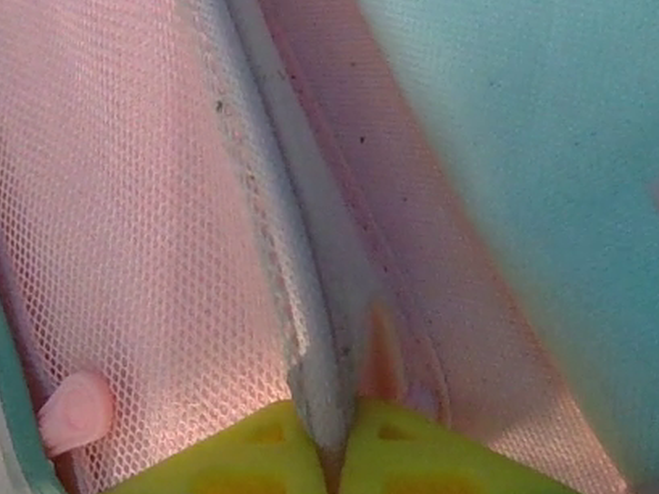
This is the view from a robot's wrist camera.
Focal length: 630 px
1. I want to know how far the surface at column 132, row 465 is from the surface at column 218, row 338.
Approximately 3.2cm.
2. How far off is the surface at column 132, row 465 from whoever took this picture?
Depth: 11.0cm.
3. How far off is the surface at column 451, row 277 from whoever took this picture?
10.4cm.
